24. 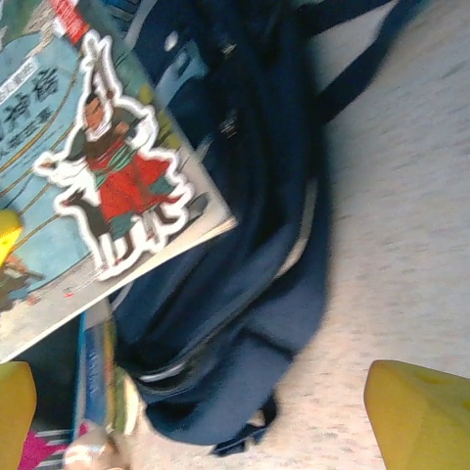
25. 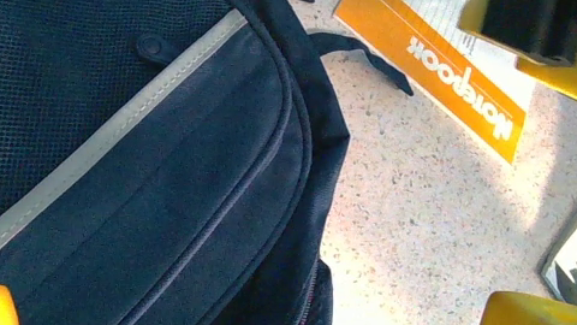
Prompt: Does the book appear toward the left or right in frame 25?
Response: right

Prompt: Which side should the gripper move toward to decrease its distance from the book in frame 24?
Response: left

